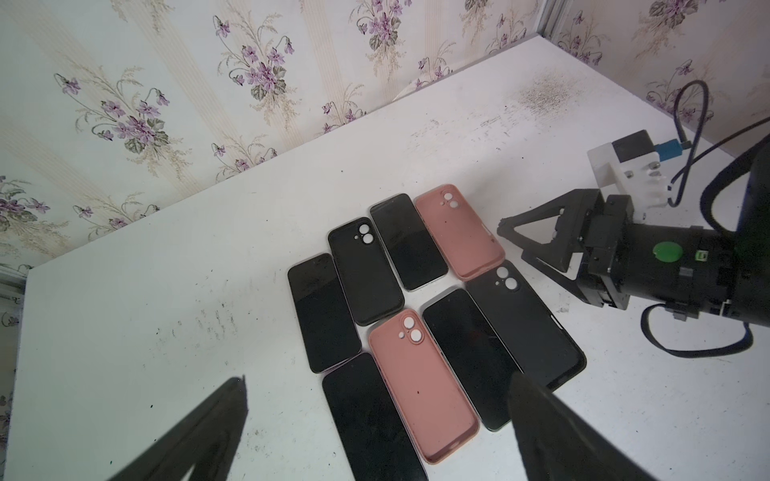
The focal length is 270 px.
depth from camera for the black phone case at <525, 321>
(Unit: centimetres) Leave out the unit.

35.0

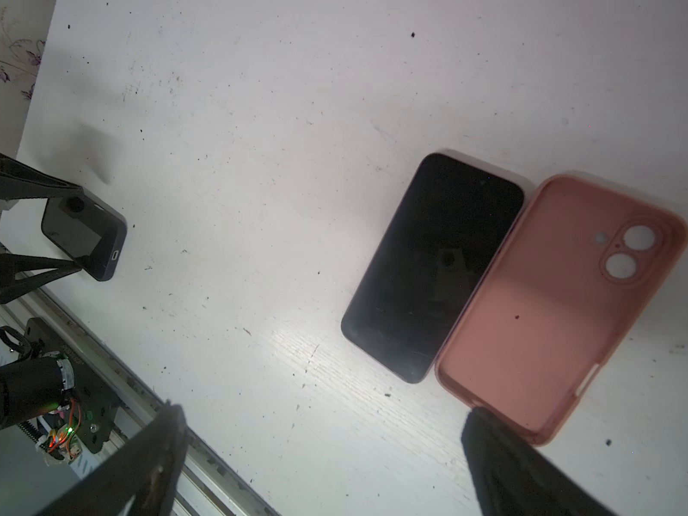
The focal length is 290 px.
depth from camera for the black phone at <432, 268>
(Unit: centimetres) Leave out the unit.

20.7

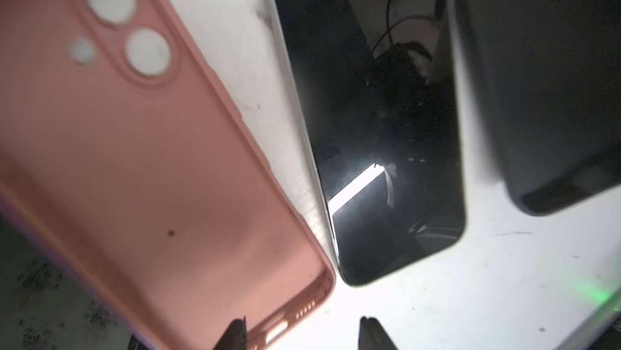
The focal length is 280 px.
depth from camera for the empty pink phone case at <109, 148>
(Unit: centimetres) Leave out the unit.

9.8

